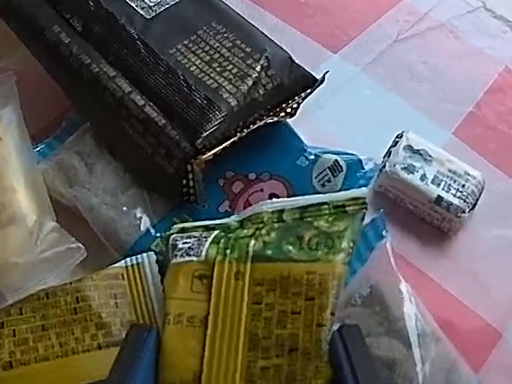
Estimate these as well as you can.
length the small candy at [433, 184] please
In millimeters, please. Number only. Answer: 34
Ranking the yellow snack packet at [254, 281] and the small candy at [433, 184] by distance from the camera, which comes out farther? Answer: small candy
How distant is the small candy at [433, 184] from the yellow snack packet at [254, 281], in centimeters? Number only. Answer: 8.1
